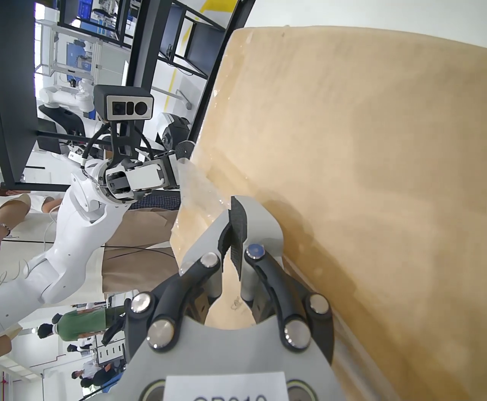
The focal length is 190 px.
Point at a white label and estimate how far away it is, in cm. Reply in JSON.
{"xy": [256, 386], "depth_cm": 4.9}
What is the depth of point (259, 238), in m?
0.086
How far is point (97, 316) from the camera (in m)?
1.937
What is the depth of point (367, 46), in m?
0.072
